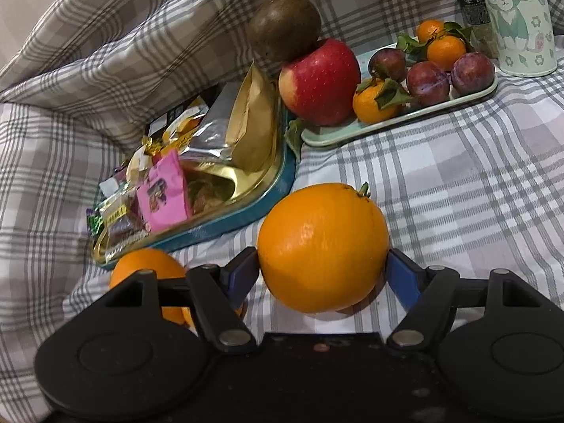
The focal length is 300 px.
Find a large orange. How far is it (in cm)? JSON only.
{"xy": [322, 250], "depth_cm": 11.6}
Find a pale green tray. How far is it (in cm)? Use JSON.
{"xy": [394, 119], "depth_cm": 23.0}
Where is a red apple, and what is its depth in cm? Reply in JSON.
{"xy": [320, 83], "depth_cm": 23.1}
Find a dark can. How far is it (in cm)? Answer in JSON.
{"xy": [473, 6], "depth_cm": 23.7}
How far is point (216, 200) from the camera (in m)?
0.240
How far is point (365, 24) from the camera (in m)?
0.301
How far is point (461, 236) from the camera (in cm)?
16.0
